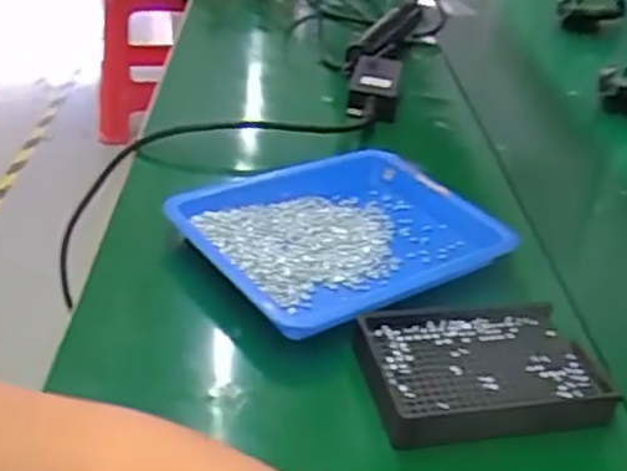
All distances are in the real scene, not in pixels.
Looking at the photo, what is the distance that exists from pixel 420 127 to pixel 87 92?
1979 millimetres

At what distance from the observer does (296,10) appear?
109.8cm

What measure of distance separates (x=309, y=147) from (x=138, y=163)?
6.26 inches

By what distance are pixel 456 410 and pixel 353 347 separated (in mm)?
80

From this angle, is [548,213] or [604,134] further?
[548,213]

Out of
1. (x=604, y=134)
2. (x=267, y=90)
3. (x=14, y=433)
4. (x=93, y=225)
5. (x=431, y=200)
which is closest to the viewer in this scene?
(x=14, y=433)

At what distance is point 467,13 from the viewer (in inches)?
52.67

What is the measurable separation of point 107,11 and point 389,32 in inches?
67.56

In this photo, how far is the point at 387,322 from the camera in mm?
485

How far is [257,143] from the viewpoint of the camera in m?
0.75

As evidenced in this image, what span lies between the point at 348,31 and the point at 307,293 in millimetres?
691

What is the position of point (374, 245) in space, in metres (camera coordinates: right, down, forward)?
(0.046, 0.008, 0.580)

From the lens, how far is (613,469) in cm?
45.1

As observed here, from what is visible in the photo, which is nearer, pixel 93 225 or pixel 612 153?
pixel 93 225

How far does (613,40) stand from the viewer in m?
1.19

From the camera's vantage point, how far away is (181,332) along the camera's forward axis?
22.16 inches

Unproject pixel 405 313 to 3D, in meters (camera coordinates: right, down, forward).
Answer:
(0.059, 0.050, 0.492)

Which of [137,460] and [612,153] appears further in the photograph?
[612,153]

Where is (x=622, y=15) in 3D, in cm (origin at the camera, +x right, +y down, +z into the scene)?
(49.0, -34.9, 120.6)

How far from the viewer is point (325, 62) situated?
3.041 feet

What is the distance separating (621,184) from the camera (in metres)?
1.07

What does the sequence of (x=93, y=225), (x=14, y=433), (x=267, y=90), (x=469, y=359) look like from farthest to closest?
(x=267, y=90) > (x=93, y=225) > (x=469, y=359) > (x=14, y=433)

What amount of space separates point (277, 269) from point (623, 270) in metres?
0.87
